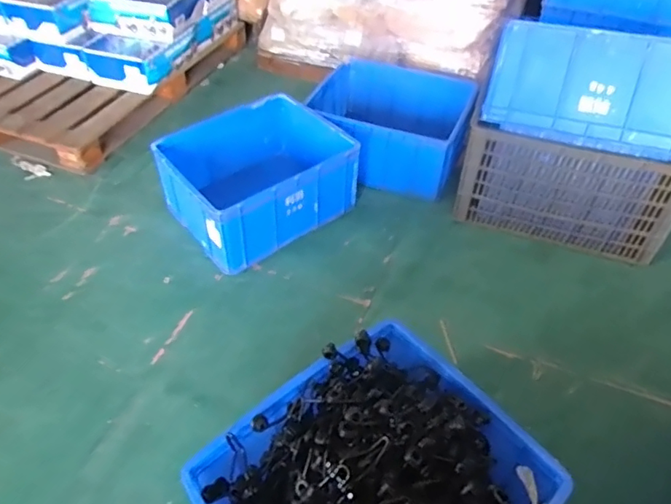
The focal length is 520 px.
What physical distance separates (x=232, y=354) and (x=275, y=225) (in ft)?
1.574

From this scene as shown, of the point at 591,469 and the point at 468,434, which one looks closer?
the point at 468,434

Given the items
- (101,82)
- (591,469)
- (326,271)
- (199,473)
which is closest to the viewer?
(199,473)

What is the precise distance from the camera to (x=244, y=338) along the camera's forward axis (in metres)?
1.533

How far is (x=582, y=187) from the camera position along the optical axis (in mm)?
1715

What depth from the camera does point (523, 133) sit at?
5.384 feet

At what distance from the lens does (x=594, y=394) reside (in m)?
1.489

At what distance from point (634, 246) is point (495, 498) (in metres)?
1.130

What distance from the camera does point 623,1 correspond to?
6.082 feet

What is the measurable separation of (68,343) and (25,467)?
0.365m

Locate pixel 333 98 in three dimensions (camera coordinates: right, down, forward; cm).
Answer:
(-1.3, -66.8, 220.7)

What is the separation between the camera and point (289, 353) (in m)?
1.570

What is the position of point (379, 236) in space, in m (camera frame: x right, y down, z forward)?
(0.154, -0.060, 1.907)

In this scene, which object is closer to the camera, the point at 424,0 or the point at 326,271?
the point at 326,271

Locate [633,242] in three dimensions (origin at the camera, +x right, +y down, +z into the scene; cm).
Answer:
(97.6, -3.8, 179.2)

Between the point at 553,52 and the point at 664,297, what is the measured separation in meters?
0.850

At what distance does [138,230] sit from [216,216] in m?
0.536

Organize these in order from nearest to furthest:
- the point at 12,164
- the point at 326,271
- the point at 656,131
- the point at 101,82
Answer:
the point at 656,131, the point at 326,271, the point at 12,164, the point at 101,82

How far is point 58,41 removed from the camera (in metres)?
2.227

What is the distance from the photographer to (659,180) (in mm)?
1601

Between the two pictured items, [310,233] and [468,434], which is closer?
[468,434]

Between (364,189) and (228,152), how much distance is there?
555mm

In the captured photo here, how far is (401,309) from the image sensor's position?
1.694m
